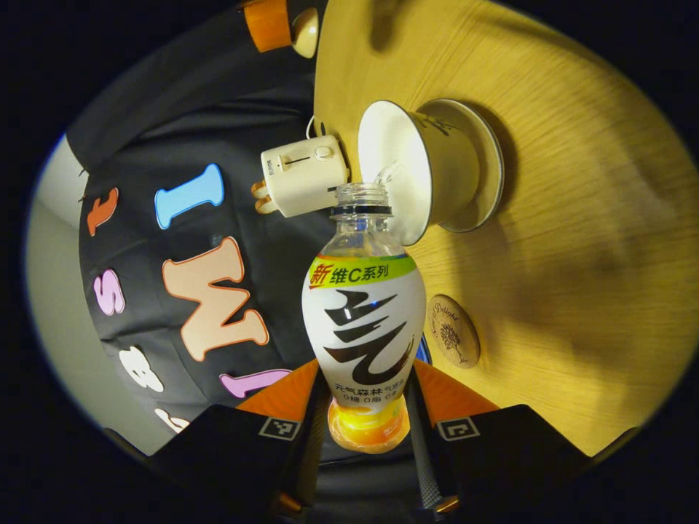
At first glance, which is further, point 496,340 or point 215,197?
point 215,197

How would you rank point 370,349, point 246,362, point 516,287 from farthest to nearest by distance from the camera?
1. point 246,362
2. point 516,287
3. point 370,349

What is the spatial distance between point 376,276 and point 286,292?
61.3 centimetres

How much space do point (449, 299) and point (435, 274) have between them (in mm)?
36

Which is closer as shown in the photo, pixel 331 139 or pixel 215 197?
pixel 331 139

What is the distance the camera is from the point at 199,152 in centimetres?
67.4

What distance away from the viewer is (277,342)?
24.76 inches

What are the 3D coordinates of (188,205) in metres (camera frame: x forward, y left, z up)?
(0.659, 0.573, 0.226)

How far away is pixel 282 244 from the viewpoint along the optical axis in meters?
0.677

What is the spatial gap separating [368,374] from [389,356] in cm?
1.4

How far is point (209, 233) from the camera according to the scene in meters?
0.661

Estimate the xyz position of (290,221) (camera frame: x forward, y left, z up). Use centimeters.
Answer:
(69.1, 18.3, 14.1)

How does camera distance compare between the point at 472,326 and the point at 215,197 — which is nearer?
the point at 472,326

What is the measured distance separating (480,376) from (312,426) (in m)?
0.199

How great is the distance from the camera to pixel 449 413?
0.067m

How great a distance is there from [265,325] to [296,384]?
23.24 inches

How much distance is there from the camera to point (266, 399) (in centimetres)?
8.2

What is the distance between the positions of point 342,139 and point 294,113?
1.830 ft

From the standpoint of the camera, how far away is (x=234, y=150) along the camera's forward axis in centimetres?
67.2

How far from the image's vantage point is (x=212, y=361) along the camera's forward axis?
0.596 m

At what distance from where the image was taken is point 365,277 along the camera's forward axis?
0.254 ft

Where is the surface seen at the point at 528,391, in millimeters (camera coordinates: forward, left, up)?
(114, -138, -116)

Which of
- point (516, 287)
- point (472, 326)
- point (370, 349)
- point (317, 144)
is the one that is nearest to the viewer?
point (370, 349)
